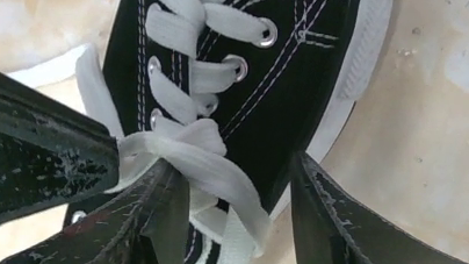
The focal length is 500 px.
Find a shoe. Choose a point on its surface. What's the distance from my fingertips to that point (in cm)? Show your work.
Where the fingertips would meet: pixel (236, 163), depth: about 14.9 cm
Shoe: pixel (226, 87), depth: about 16.2 cm
Forward = object depth - fingertip depth = 16.2 - 14.9 = 1.3 cm
Right of the fingertips: about -0.3 cm
Down from the fingertips: about -2.2 cm
Straight-line distance = sqrt(forward^2 + right^2 + down^2) = sqrt(1.3^2 + (-0.3)^2 + (-2.2)^2) = 2.6 cm
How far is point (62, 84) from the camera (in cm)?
22.9
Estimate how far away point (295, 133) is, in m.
0.161
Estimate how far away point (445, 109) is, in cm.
16.7
